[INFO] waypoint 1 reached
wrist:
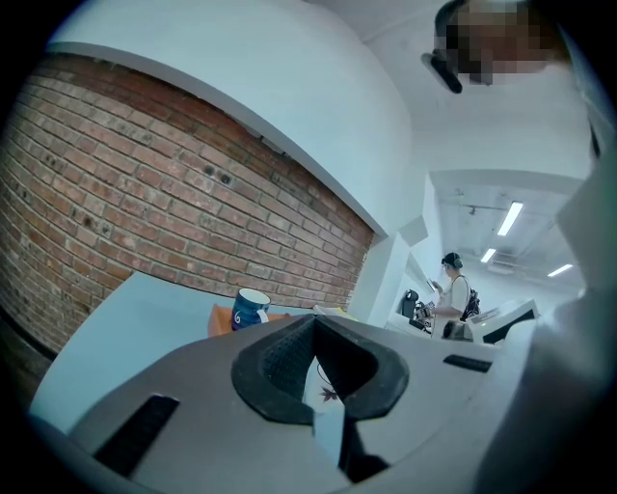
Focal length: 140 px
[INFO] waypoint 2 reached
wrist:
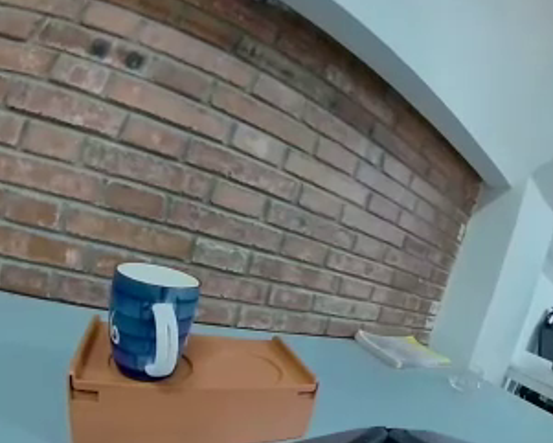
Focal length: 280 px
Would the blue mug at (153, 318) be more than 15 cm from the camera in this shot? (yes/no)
yes
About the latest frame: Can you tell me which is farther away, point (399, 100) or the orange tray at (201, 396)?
point (399, 100)
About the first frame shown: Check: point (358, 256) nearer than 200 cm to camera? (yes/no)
yes
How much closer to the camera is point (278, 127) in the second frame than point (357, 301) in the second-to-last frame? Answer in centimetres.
42.8
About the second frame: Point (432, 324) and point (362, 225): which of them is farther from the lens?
point (432, 324)
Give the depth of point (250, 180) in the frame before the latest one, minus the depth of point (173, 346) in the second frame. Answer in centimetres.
33.8
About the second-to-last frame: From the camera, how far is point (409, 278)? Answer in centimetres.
200.0
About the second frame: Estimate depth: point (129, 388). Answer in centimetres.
20.3
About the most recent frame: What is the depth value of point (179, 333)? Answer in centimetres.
23.0
